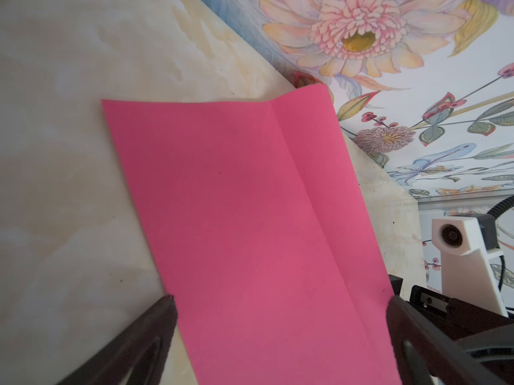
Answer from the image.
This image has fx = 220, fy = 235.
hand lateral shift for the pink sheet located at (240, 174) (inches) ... left: 1
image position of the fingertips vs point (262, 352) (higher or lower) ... higher
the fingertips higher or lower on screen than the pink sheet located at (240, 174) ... lower
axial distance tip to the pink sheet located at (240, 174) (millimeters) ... 62
